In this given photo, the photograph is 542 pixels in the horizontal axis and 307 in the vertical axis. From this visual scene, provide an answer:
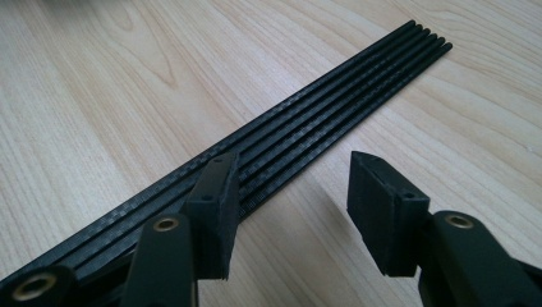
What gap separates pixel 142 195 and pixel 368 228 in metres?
0.09

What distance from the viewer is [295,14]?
6.37 inches

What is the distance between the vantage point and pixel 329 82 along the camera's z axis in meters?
0.14

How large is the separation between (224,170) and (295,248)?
0.05m

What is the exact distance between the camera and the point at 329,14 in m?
0.16

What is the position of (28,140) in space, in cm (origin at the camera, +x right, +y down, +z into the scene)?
(-10.9, -0.6, 12.4)

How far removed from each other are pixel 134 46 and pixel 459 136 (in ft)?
0.56

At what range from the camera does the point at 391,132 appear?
13.0 cm

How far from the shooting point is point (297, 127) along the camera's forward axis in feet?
0.42

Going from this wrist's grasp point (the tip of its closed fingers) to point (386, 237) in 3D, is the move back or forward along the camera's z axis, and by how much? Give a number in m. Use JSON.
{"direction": "back", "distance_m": 0.040}

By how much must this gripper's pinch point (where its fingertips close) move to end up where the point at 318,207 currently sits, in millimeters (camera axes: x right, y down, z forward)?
(11, 16, 2)

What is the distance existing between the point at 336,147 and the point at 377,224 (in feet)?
0.18

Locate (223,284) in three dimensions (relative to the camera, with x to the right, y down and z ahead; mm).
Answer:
(-17, 48, 102)

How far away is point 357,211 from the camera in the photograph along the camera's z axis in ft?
0.31

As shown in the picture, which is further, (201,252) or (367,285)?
(367,285)

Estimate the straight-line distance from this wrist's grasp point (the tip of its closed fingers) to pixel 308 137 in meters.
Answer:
0.02

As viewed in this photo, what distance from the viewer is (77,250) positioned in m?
0.10

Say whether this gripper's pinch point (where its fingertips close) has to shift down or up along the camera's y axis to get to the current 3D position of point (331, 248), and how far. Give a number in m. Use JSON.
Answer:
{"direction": "down", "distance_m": 0.031}

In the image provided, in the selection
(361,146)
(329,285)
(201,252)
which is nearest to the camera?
(201,252)

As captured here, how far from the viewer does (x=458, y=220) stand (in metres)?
0.07

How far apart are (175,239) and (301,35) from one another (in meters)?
0.13

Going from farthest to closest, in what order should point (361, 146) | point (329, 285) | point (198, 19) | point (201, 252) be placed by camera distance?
point (198, 19), point (361, 146), point (329, 285), point (201, 252)

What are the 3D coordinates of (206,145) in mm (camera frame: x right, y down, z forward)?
(-29, -4, 125)

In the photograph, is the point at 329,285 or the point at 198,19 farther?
the point at 198,19

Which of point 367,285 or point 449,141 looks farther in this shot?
point 449,141

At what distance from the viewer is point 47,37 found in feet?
0.49

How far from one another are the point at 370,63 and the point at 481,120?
0.06 meters
